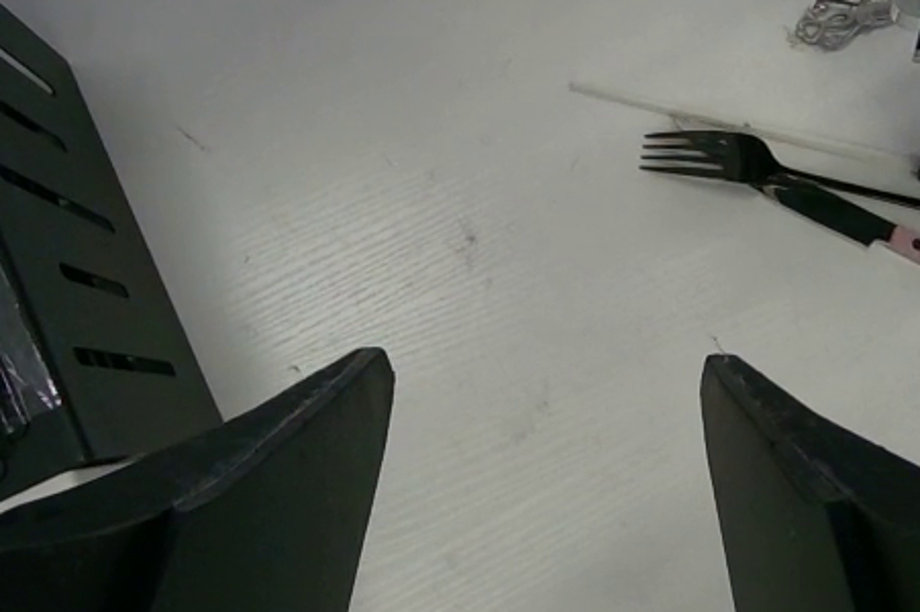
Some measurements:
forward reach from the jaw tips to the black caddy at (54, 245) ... 3 inches.
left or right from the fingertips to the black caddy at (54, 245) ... Left.
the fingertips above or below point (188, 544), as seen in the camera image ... Above.
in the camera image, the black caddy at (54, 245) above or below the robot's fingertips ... Above.
